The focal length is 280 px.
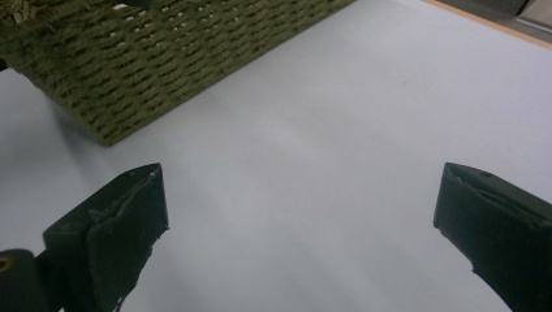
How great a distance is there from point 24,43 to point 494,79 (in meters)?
0.377

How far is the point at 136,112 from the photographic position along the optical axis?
0.261 meters

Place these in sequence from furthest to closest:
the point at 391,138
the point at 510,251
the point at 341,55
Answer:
the point at 341,55 → the point at 391,138 → the point at 510,251

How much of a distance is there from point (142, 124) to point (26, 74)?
94mm

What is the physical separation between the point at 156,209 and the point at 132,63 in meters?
0.194

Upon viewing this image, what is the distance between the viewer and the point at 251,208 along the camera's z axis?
0.220m

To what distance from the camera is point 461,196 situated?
78mm

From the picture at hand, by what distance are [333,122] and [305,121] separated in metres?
0.026

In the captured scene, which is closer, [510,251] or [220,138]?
[510,251]

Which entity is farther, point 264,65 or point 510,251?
point 264,65

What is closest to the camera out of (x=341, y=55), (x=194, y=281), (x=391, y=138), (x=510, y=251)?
(x=510, y=251)

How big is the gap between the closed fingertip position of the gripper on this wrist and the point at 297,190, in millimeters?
114

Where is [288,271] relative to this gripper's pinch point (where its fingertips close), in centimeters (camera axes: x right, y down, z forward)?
(0.0, 7.0, 8.0)

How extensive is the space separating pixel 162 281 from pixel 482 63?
346mm

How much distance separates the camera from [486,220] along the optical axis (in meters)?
0.071

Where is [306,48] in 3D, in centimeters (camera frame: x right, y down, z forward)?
(3.6, -12.2, 31.7)

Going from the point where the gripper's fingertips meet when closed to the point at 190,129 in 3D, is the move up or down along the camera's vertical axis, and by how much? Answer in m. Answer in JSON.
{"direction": "up", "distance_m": 0.034}

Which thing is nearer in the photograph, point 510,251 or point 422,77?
point 510,251

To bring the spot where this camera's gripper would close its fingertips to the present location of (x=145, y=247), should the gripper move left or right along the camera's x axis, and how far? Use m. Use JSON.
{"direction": "left", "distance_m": 0.044}

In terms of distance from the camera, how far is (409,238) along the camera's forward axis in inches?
7.68

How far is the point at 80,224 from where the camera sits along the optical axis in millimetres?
58

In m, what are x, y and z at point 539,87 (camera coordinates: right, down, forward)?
(0.238, -0.062, 0.252)

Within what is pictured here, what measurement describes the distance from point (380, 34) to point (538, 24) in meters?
1.434

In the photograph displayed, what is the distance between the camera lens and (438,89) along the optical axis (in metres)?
0.265

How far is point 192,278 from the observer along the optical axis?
196mm

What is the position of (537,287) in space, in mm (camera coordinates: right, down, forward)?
(58, 29, 62)

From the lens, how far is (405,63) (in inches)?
11.37
